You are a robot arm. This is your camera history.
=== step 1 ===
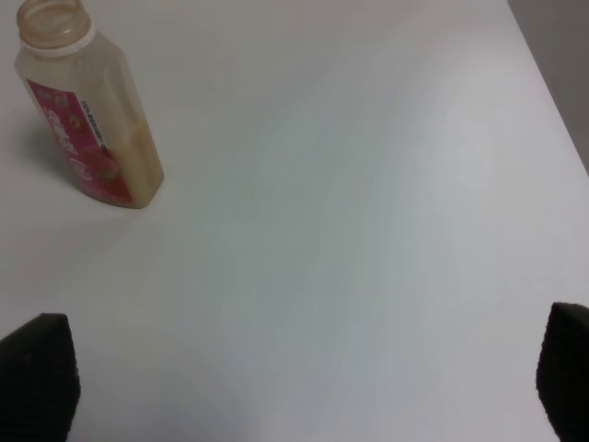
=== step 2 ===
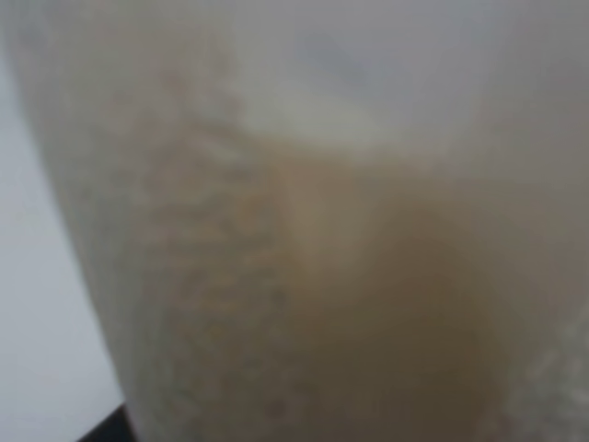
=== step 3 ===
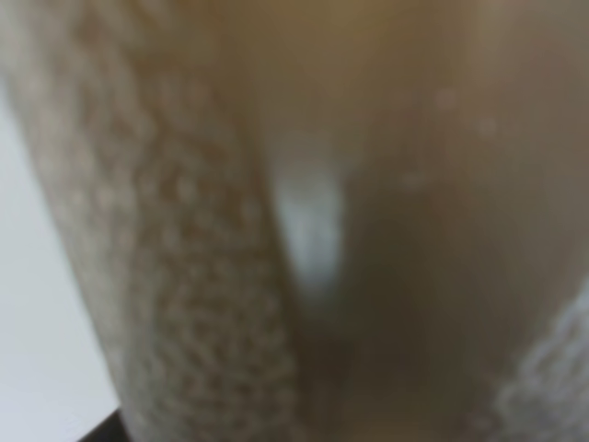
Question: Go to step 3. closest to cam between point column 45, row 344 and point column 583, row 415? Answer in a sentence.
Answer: Of point column 45, row 344 and point column 583, row 415, the camera is closer to point column 583, row 415.

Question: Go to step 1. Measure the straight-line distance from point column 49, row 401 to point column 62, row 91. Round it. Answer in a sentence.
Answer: Point column 49, row 401 and point column 62, row 91 sit about 10 in from each other.

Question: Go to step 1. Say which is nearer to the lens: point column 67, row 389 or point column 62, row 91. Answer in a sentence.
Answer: Checking point column 67, row 389 against point column 62, row 91, the one with less depth is point column 67, row 389.

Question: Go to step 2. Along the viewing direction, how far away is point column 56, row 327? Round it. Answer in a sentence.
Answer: Point column 56, row 327 lies at roughly 9 in from the camera.

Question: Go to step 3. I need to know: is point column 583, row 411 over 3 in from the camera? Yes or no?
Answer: yes

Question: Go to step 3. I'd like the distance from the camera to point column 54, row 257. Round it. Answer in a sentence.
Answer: The depth of point column 54, row 257 is 8 in.

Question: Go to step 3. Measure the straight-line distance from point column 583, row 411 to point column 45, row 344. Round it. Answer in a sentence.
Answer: The distance from point column 583, row 411 to point column 45, row 344 is 7 in.

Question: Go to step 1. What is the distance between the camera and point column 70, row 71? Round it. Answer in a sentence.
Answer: The estimated depth of point column 70, row 71 from the camera is 12 in.

